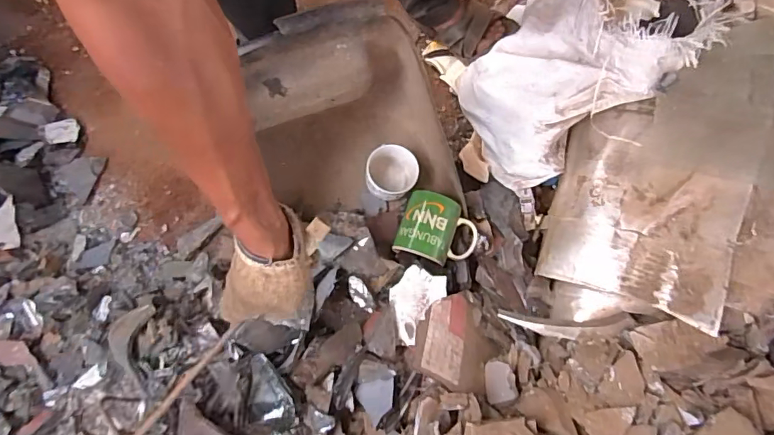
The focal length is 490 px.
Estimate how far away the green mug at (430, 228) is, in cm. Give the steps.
Edges: (401, 218), (477, 243)
True size ≈ 12.3 cm
Size in pixels = √((477 − 401)² + (243 − 218)²) = 80 px
Distance = focal length × true size / size in pixels = 490 × 12.3 / 80 = 75.3 cm
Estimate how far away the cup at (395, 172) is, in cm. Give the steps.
Edges: (391, 144), (391, 201)
True size ≈ 9.2 cm
Size in pixels = 201 − 144 = 57 px
Distance = focal length × true size / size in pixels = 490 × 9.2 / 57 = 79.1 cm
